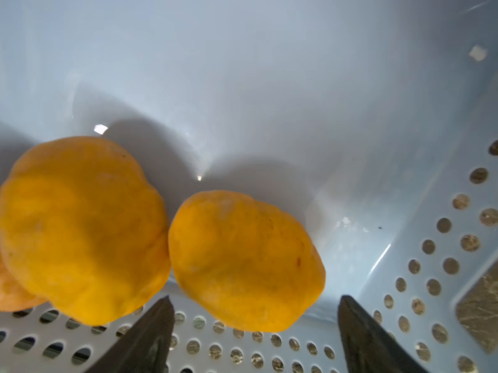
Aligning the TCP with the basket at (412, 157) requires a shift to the right.
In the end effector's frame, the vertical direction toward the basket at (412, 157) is up.
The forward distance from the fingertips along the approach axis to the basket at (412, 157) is 6.0 cm.
